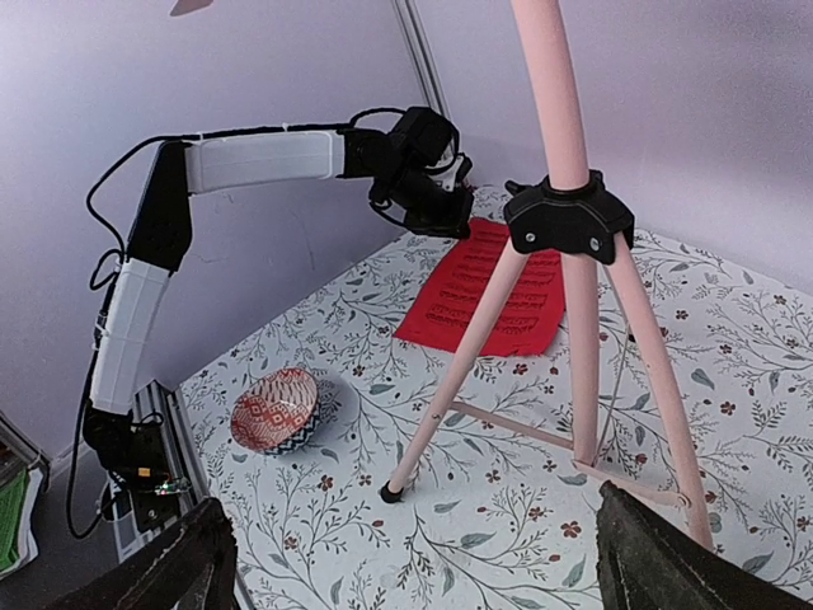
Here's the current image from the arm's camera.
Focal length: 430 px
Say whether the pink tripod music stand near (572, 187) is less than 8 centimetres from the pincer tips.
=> No.
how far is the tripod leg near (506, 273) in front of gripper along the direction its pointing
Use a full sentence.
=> The approach depth from the fingertips to the tripod leg near (506, 273) is about 0.138 metres.
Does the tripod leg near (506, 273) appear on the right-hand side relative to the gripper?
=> Yes.
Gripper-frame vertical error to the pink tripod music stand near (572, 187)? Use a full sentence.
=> For the arm to point straight at the pink tripod music stand near (572, 187), its up/down shift in the end effector's frame is 0.058 metres up.
